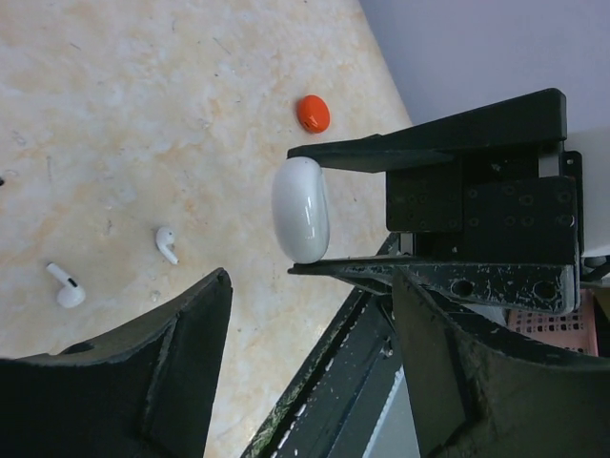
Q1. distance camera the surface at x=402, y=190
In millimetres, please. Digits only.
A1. 220

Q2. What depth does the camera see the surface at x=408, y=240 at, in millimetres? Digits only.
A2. 226

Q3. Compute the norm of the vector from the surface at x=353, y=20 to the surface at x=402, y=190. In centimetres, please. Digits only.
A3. 52.2

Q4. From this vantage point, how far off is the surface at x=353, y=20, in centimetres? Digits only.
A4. 62.4

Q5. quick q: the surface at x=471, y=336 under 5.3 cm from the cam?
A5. no

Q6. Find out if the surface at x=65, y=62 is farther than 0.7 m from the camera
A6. no

